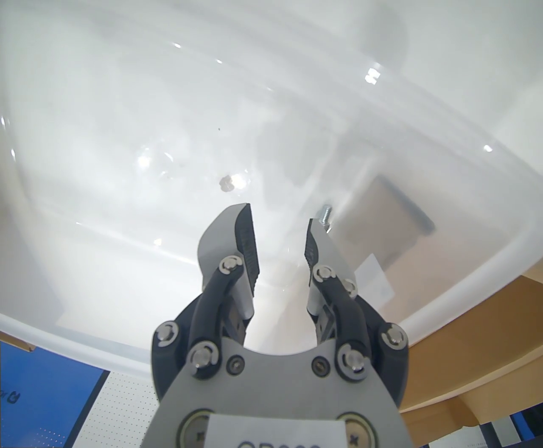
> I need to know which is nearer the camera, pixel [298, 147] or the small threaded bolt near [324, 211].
Pixel [298, 147]
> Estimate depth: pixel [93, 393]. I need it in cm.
128.9 cm
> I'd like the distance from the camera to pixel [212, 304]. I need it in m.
0.075 m
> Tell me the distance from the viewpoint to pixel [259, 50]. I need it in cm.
10.8 cm
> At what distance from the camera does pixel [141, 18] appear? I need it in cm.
9.9 cm
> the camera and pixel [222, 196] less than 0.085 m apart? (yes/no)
No
